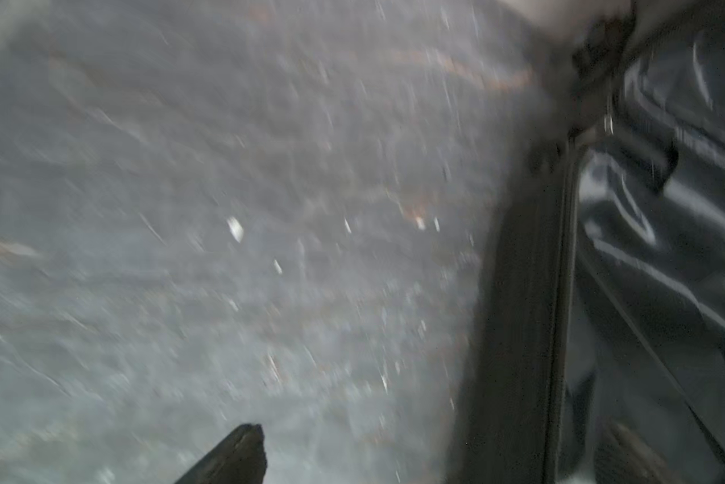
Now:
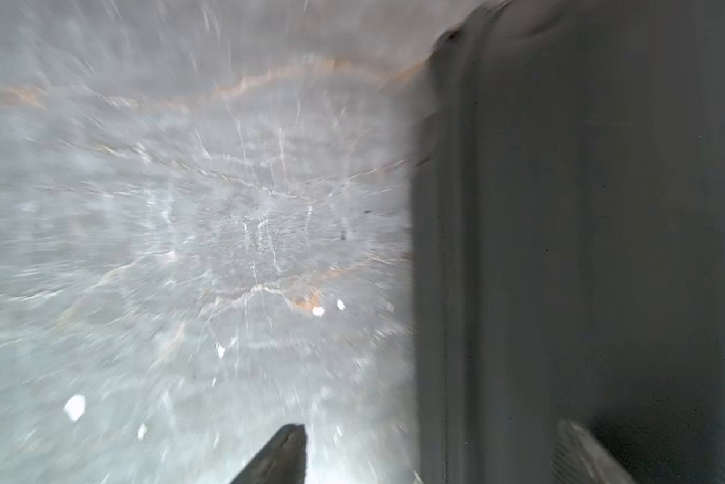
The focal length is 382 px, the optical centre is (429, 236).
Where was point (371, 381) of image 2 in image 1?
[452, 293]
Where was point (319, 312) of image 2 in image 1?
[421, 225]
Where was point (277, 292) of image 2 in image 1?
[394, 200]
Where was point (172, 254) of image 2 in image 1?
[329, 145]
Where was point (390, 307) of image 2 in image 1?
[471, 239]
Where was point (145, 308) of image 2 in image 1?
[302, 176]
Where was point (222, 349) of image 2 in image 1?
[348, 226]
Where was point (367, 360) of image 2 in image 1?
[451, 275]
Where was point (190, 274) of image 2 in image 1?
[337, 163]
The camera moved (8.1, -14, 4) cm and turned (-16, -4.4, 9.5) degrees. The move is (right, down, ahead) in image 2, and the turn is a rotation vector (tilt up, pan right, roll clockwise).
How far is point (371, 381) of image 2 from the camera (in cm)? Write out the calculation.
Match in image 1: (452, 293)
Lens distortion: small, but non-square pixels can throw off triangulation
Estimated depth ~ 25.9 cm
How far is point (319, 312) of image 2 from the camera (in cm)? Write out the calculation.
Match in image 1: (421, 225)
Lens distortion: small
Without the rotation = (421, 225) rotated by (16, 4.4, -9.5) degrees = (440, 114)
Parallax in y = 114 - 312 = -198 px
Pixels from centre = 114 - 236 = -122 px
Depth = (focal length * move down - pixels from centre * move ahead) / parallax = (382 * (-14) - (-122) * 4) / (-198) = (-5348 - (-488)) / (-198) = -4860 / (-198) = 24.5 cm
